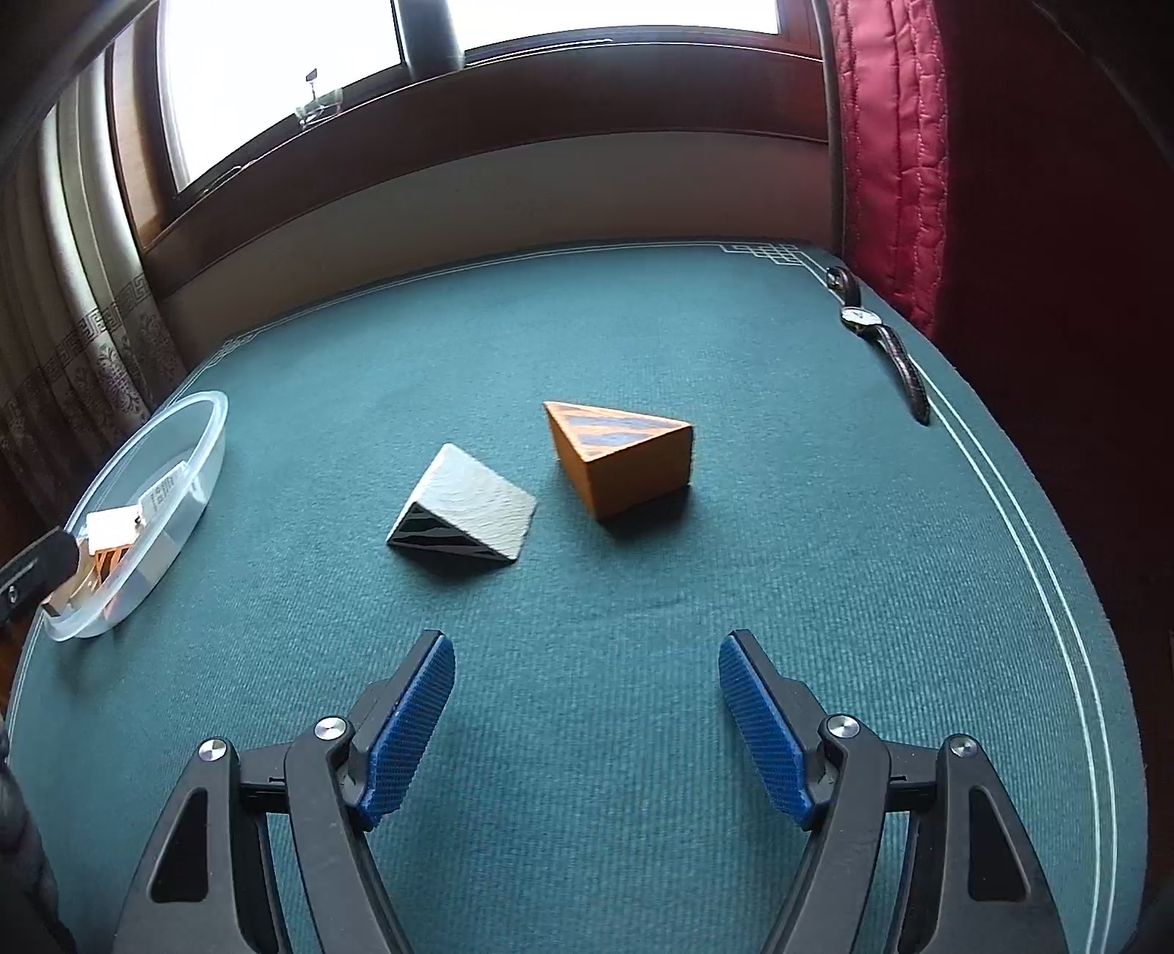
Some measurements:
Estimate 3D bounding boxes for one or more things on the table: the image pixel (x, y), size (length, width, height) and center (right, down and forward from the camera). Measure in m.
- orange triangular block: [615, 461]; [0.052, 0.029, 0.029]; [0.009, -0.002, 0.159] m
- white triangular block: [460, 505]; [0.049, 0.030, 0.027]; [-0.047, 0.010, 0.158] m

